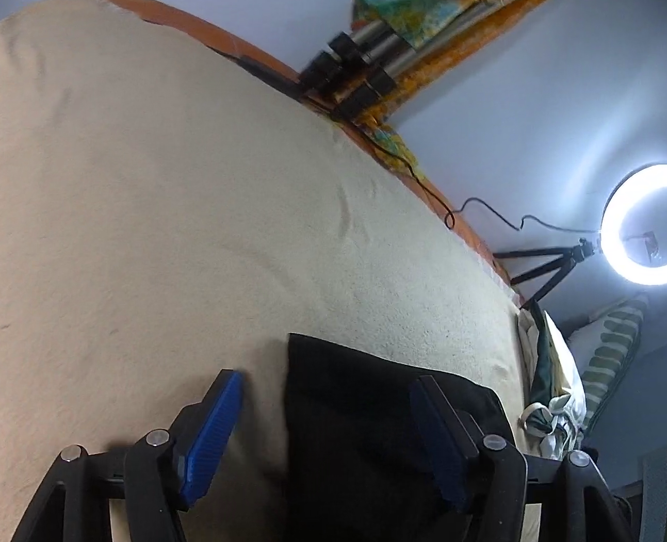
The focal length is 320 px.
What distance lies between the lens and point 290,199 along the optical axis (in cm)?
19.1

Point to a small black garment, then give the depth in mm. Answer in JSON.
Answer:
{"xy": [371, 431], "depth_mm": 146}

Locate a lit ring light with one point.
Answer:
[655,225]

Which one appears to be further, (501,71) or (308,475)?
(501,71)

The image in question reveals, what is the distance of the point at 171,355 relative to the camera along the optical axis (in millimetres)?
105

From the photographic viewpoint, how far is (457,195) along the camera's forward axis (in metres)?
0.465

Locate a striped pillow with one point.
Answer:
[614,349]

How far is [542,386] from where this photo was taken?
365 millimetres

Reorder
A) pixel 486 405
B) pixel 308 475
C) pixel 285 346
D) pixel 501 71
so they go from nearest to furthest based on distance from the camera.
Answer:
pixel 308 475 < pixel 285 346 < pixel 486 405 < pixel 501 71

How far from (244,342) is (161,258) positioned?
0.166ft

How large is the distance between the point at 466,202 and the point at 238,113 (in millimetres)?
395

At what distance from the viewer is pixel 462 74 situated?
30.2 centimetres

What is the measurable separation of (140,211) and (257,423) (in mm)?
104

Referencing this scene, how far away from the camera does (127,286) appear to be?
10.3 cm

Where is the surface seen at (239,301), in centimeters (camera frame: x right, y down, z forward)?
(-4.2, 1.3, 13.7)

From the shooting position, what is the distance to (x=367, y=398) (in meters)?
0.155

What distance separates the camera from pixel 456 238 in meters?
0.393

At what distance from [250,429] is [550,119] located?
48.3 cm

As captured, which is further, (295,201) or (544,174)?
(544,174)

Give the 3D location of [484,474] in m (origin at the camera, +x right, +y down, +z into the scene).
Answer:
(0.038, 0.050, 0.060)
